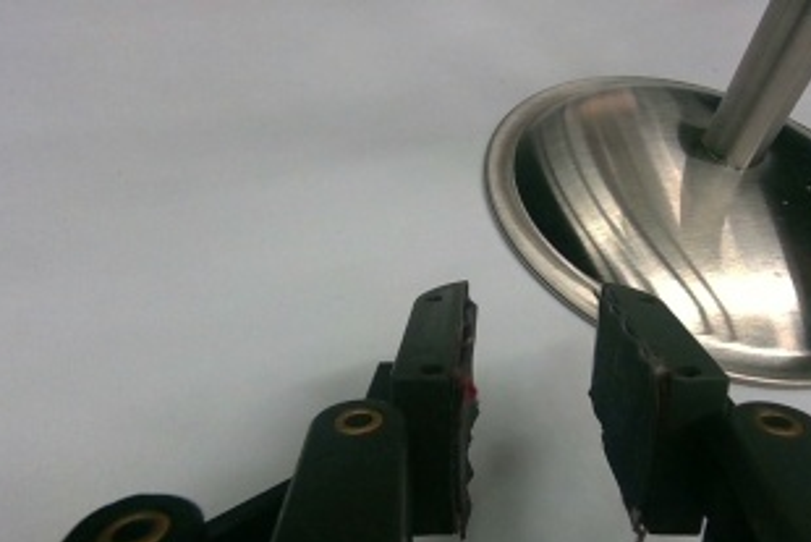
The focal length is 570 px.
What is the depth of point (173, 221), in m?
0.15
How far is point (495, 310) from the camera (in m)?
0.15
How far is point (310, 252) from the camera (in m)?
0.15
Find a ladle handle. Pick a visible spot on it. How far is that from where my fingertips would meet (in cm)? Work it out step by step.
Where the fingertips would meet: pixel (532, 325), depth ≈ 11.2 cm
Ladle handle: pixel (749, 124), depth ≈ 16.6 cm
Ahead = object depth - fingertip depth = 16.6 - 11.2 = 5.4 cm
Right of the fingertips ≈ 6.9 cm
Down from the fingertips ≈ -5.8 cm
Total distance = √(ahead² + right² + down²) = √(5.4² + 6.9² + (-5.8)²) = 10.5 cm
